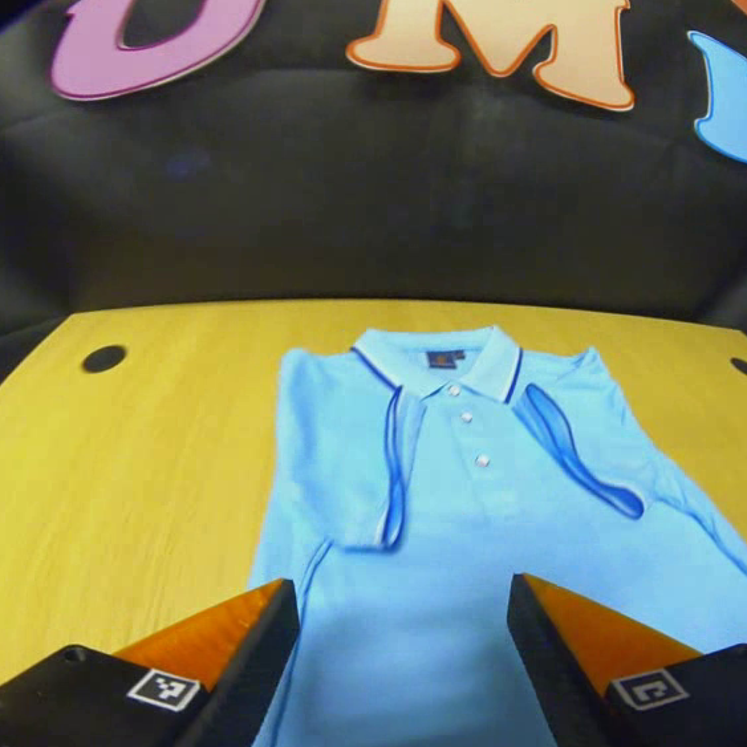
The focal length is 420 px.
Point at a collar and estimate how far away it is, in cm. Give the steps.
Position in the image: (388, 350)
Endpoints: (356, 353), (519, 365)
Size in pixels = sqrt((519 - 356)^2 + (365 - 353)^2) = 163 px
Actual size: about 14.6 cm
Depth = focal length * actual size / size in pixels = 420 * 14.6 / 163 = 37.6 cm
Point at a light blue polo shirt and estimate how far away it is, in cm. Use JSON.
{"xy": [476, 470], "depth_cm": 27.9}
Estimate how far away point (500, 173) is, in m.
0.39
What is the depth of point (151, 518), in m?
0.23
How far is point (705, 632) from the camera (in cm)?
17.5
